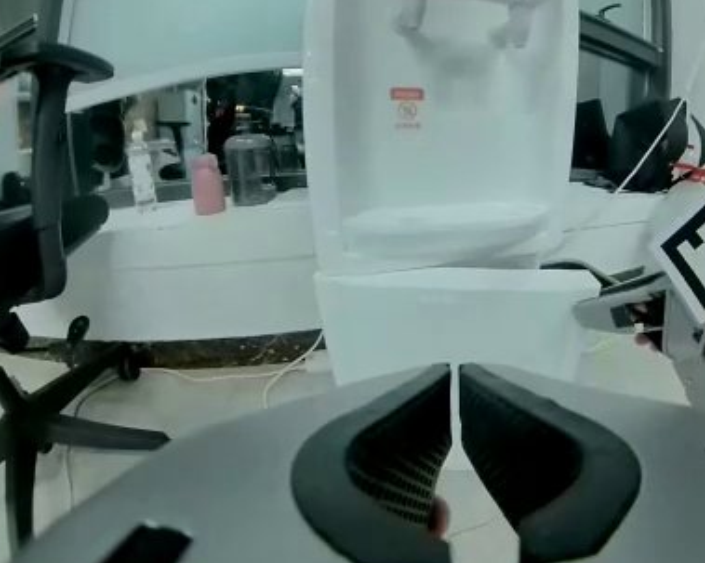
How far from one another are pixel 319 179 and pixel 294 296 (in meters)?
0.450

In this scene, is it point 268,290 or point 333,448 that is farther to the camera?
point 268,290

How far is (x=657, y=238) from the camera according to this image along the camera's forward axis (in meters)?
0.106

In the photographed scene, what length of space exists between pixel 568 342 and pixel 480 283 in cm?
11.7

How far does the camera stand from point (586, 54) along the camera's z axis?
26.54 inches

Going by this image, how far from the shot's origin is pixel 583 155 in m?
0.931

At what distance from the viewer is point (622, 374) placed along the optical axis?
0.466m

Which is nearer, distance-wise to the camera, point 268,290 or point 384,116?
point 384,116

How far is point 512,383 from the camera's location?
0.276 ft

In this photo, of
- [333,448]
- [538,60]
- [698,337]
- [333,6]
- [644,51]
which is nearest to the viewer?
[333,448]

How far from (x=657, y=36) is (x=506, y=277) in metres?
1.597

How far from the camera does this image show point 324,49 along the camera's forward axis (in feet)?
0.640

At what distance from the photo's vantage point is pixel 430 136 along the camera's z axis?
25.4 centimetres

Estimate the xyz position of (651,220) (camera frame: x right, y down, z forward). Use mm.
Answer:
(1033, -177, 604)

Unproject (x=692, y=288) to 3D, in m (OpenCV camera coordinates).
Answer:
(0.187, 0.016, 0.085)

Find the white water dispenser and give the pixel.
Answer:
(441,90)

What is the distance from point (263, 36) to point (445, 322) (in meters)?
0.946

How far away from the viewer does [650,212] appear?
1.961 ft
